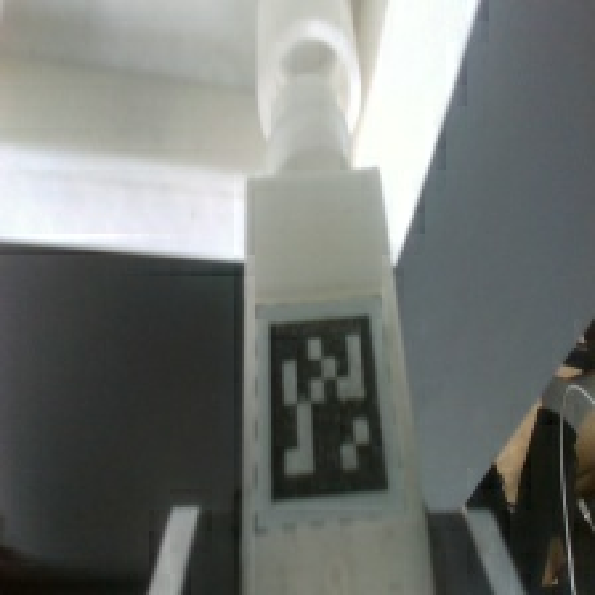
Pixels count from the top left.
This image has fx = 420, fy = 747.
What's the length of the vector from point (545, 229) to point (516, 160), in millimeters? 38 mm.
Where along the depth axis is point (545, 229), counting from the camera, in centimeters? 21.4 cm.
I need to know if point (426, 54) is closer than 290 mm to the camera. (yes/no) Yes.
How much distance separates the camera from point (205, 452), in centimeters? 29.1 cm.
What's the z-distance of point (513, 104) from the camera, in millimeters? 177 mm.
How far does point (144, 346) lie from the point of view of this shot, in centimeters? 23.1 cm.
